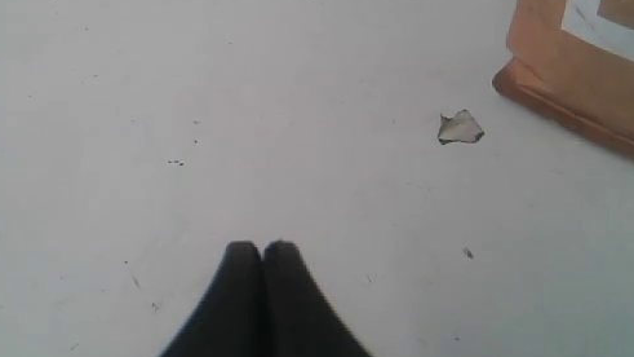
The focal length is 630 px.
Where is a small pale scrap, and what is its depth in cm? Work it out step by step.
Location: (459, 128)
Edge pixels: (439, 128), (479, 126)
Size in pixels = √((479 - 439)² + (128 - 126)²) = 40 px
Real size ≈ 1.9 cm
Distance = focal length · real size / size in pixels = 630 · 1.9 / 40 = 29.9 cm
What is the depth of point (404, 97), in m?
0.337
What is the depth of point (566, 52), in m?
0.273
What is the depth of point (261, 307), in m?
0.091
